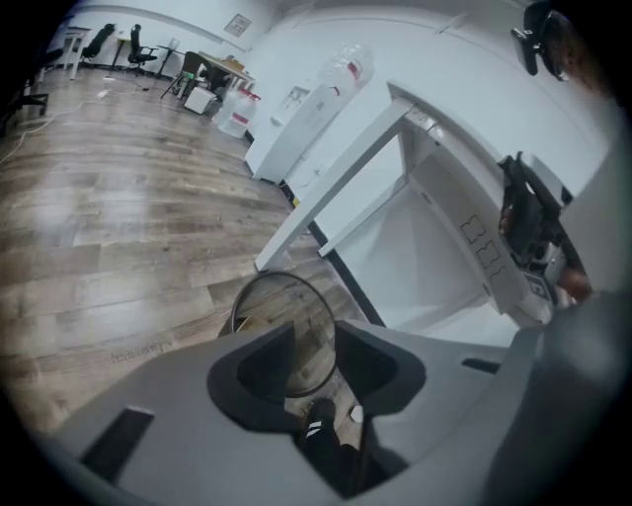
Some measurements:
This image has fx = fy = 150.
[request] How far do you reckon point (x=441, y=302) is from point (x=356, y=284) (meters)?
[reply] 0.527m
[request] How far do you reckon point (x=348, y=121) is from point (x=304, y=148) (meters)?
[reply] 0.400m
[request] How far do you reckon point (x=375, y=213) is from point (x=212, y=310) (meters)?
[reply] 0.917m
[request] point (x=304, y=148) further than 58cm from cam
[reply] Yes
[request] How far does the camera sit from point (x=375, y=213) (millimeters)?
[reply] 846mm
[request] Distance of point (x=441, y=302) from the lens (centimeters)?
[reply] 66.1cm
